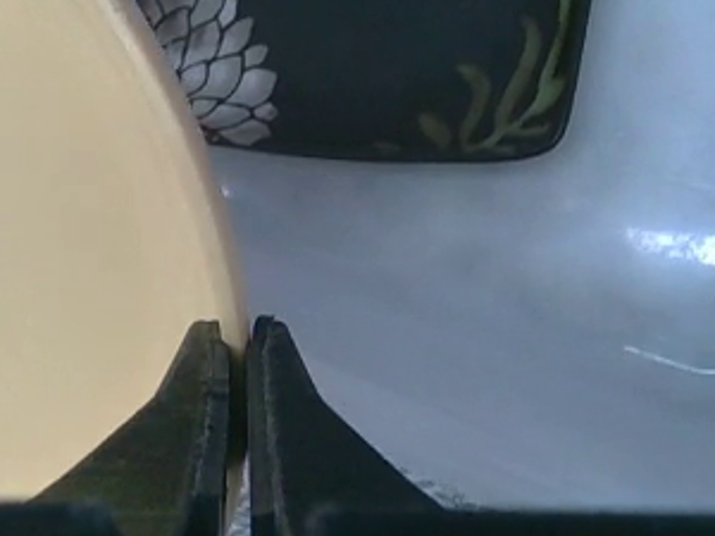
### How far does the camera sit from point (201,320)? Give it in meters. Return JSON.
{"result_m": 0.144}

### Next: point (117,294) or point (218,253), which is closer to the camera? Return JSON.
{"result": "point (218,253)"}

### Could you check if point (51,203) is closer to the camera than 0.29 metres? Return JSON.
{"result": true}

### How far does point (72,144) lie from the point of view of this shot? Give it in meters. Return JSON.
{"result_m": 0.154}

